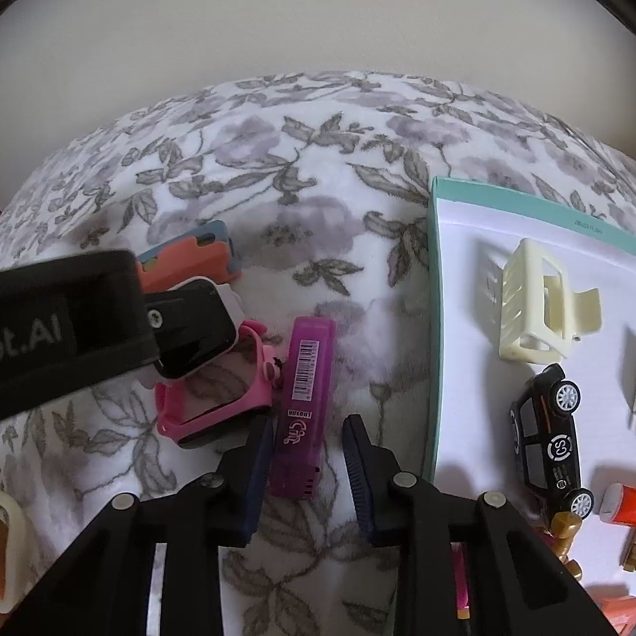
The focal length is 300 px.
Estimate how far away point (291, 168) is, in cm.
18.9
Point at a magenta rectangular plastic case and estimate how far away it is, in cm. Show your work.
Pixel: (293, 478)
Endpoints: (280, 404), (326, 410)
Size in pixels = sqrt((326 - 280)^2 + (410 - 404)^2) = 46 px
Real size ≈ 1.9 cm
Depth = focal length * real size / size in pixels = 300 * 1.9 / 46 = 12.4 cm
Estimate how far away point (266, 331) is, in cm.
14.8
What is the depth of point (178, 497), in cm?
6.9
